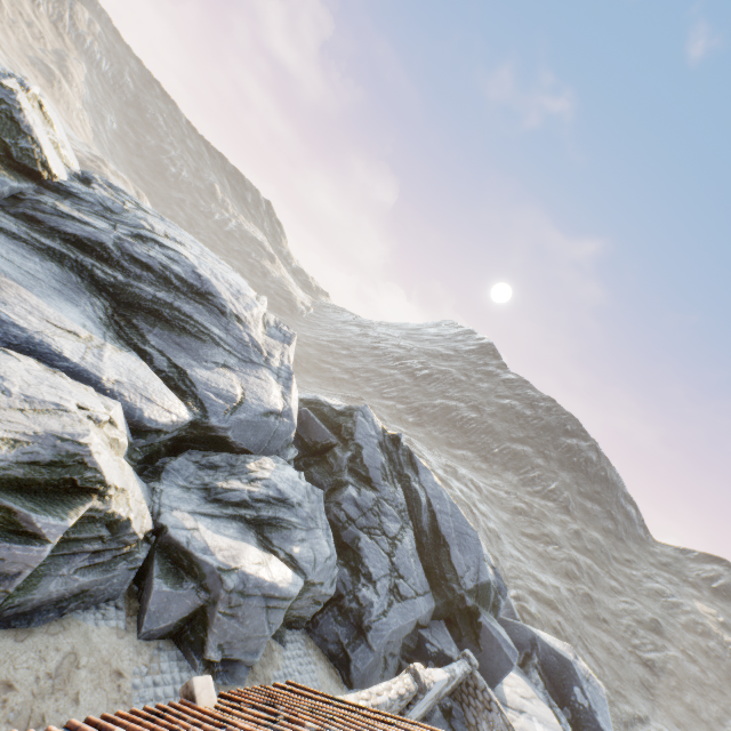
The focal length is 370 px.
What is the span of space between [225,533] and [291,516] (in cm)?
277

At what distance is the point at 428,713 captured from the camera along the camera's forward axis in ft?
46.2

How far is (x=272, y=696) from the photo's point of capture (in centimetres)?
588

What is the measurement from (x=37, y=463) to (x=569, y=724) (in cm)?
2711

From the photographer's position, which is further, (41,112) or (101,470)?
(41,112)

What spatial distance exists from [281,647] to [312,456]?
9.34m

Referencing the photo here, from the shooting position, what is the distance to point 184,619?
360 inches

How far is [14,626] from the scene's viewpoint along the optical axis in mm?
6910

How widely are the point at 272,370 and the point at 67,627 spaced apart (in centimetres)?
1118

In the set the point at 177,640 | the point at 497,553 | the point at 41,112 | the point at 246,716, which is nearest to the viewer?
the point at 246,716

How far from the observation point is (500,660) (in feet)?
54.9

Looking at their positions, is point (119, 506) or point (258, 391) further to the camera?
point (258, 391)

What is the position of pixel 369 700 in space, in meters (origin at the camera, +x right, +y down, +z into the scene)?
(0.09, 7.71, 8.41)

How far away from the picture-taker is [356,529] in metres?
16.0

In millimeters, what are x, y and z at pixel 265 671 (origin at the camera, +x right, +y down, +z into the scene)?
(-2937, 8980, 10742)

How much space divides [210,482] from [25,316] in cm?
682

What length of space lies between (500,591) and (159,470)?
20353mm

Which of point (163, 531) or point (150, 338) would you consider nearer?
point (163, 531)

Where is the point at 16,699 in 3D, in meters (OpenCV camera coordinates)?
(-5.93, 5.67, 6.21)

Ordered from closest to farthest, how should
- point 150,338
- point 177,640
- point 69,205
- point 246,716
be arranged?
point 246,716
point 177,640
point 150,338
point 69,205

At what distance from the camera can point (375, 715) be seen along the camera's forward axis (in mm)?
5727

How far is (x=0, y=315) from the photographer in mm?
8797

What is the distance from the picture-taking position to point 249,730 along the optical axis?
4566 millimetres
